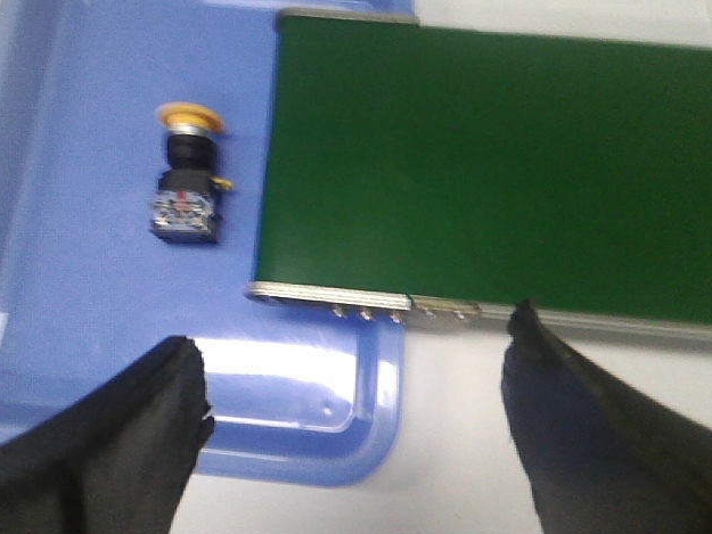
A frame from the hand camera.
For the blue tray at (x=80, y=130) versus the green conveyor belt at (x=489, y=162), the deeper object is the blue tray.
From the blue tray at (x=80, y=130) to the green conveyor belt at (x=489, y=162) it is 10.2 inches.
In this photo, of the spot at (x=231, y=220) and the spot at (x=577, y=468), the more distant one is the spot at (x=231, y=220).
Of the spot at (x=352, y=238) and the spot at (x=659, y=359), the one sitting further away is the spot at (x=659, y=359).
